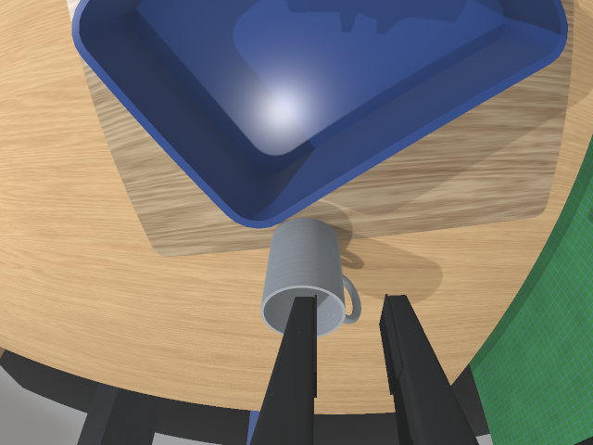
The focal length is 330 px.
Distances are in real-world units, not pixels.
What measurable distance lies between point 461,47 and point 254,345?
1.664ft

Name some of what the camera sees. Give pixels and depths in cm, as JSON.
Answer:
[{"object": "mug", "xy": [307, 266], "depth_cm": 29.8}]

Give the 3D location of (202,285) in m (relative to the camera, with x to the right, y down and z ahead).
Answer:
(-0.131, 0.087, 0.435)

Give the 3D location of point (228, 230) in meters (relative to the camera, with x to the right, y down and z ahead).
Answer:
(-0.080, 0.009, 0.378)

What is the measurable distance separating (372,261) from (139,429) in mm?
1572

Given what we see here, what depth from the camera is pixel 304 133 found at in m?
0.304

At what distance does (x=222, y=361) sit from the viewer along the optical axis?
0.553 m

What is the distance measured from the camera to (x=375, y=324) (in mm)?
472

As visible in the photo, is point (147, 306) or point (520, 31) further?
point (147, 306)

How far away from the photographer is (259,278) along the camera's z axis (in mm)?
422

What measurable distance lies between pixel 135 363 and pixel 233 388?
21.9 cm

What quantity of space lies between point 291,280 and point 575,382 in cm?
57.3

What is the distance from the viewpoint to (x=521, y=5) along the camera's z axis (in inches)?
7.20

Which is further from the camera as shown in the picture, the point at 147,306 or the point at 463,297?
the point at 147,306

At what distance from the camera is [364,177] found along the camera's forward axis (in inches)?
13.06

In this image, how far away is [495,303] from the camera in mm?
444

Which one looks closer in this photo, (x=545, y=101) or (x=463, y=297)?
(x=545, y=101)

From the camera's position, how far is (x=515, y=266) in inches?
15.66
